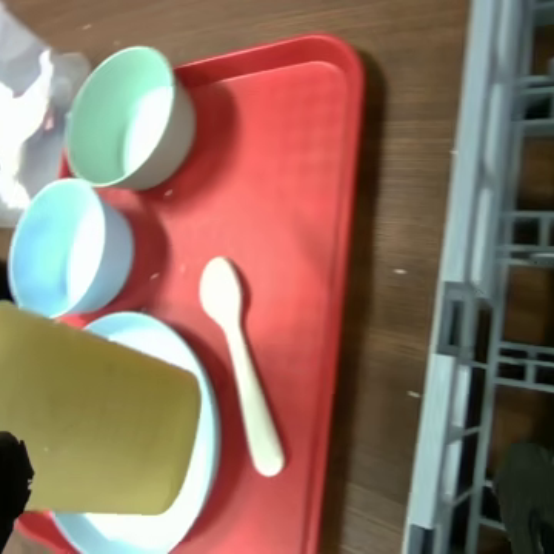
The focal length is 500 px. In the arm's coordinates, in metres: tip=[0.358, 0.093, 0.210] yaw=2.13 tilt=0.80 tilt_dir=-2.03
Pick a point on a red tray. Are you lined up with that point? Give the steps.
Red tray: at (253, 206)
Where the gripper would land, going straight down: (443, 414)
Gap right in the picture ~ -0.124 m
Gap up in the picture ~ 0.146 m
Picture right, in the arm's axes = (cos(yaw), sin(yaw)) = (cos(2.13), sin(2.13)) = (-0.531, 0.848)
Picture up, in the arm's axes = (-sin(yaw), cos(yaw)) = (-0.848, -0.531)
Move = gap right * picture right + gap up * picture up = -0.124 * (-0.531, 0.848) + 0.146 * (-0.848, -0.531) = (-0.058, -0.183) m
Target = tip + move = (0.358, 0.093) + (-0.058, -0.183) = (0.300, -0.090) m
Length of the move = sqrt((-0.058)**2 + (-0.183)**2) = 0.192 m
Lined up (within 0.02 m)? 0.192 >= 0.02, so no
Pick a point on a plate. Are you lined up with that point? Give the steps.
Plate: at (139, 531)
Where the gripper would land, going straight down: (443, 414)
Gap right in the picture ~ -0.222 m
Gap up in the picture ~ -0.090 m
Picture right, in the arm's axes = (cos(yaw), sin(yaw)) = (cos(2.13), sin(2.13)) = (-0.531, 0.848)
Picture up, in the arm's axes = (-sin(yaw), cos(yaw)) = (-0.848, -0.531)
Move = gap right * picture right + gap up * picture up = -0.222 * (-0.531, 0.848) + (-0.090) * (-0.848, -0.531) = (0.194, -0.140) m
Target = tip + move = (0.358, 0.093) + (0.194, -0.140) = (0.552, -0.047) m
Length of the move = sqrt(0.194**2 + (-0.140)**2) = 0.239 m
Lined up (within 0.02 m)? 0.239 >= 0.02, so no
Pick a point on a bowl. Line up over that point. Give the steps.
Bowl: at (133, 120)
Where the gripper would land, going straight down: (443, 414)
Gap right in the picture ~ -0.249 m
Gap up in the picture ~ 0.251 m
Picture right, in the arm's axes = (cos(yaw), sin(yaw)) = (cos(2.13), sin(2.13)) = (-0.531, 0.848)
Picture up, in the arm's axes = (-sin(yaw), cos(yaw)) = (-0.848, -0.531)
Move = gap right * picture right + gap up * picture up = -0.249 * (-0.531, 0.848) + 0.251 * (-0.848, -0.531) = (-0.081, -0.344) m
Target = tip + move = (0.358, 0.093) + (-0.081, -0.344) = (0.277, -0.251) m
Length of the move = sqrt((-0.081)**2 + (-0.344)**2) = 0.353 m
Lined up to begin with (within 0.02 m)? 0.353 >= 0.02, so no
